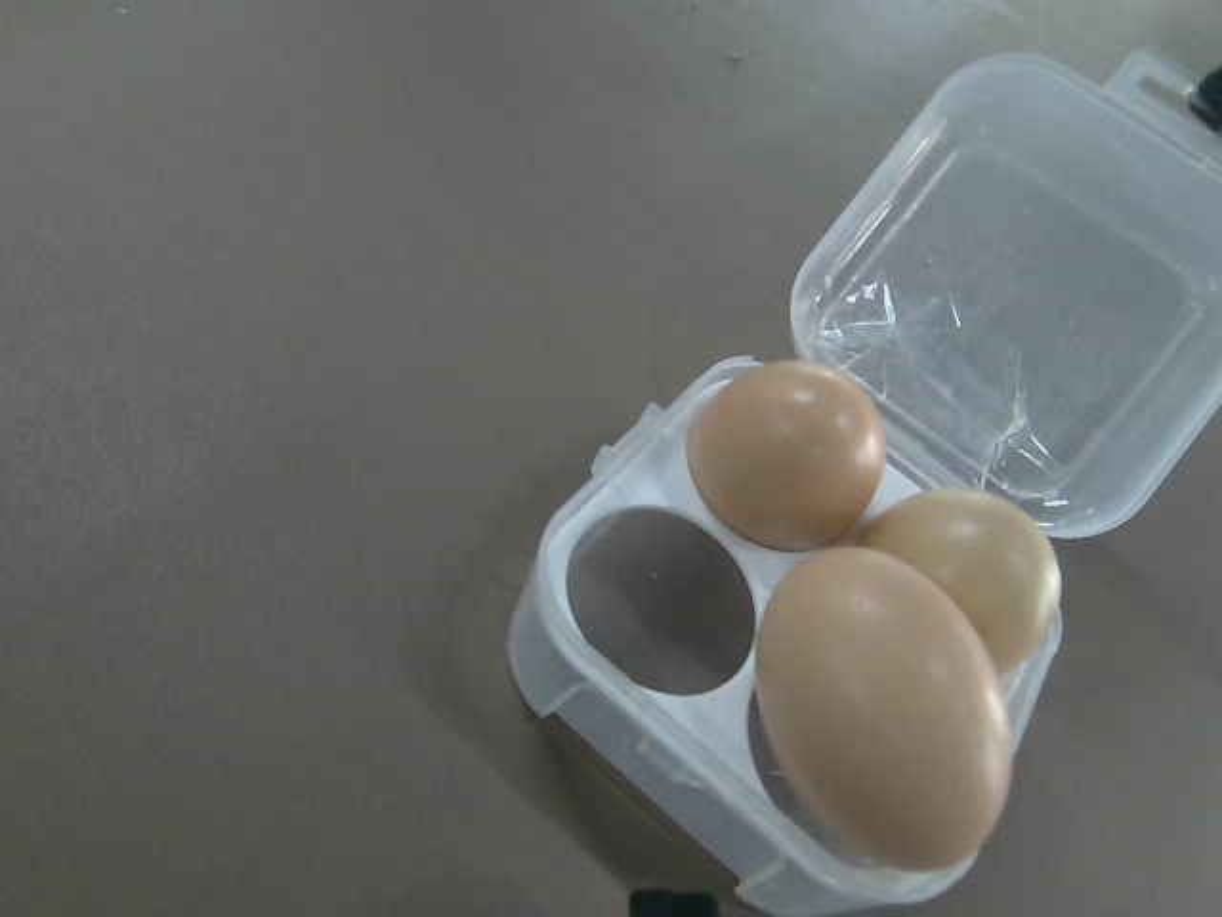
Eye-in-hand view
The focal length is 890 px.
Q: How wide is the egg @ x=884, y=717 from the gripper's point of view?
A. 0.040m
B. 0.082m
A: A
